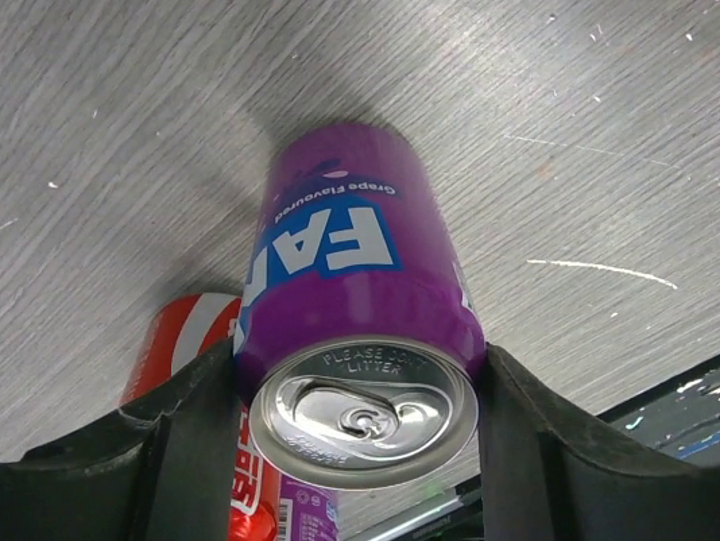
So which is further, the spot at (x=221, y=72) or the spot at (x=316, y=526)?
Answer: That's the spot at (x=316, y=526).
depth from camera for the spot at (x=504, y=161)
Answer: Around 210 mm.
I wonder if the spot at (x=173, y=139) is further away from the camera than the spot at (x=370, y=433). (Y/N)
Answer: Y
Measure how far the spot at (x=336, y=258) and the spot at (x=221, y=72) are from each other.
Answer: 99 mm
When you look at this photo, can you tell me which of the two, the spot at (x=264, y=55) or the spot at (x=336, y=258), is positioned farther away from the camera that took it?
Answer: The spot at (x=264, y=55).
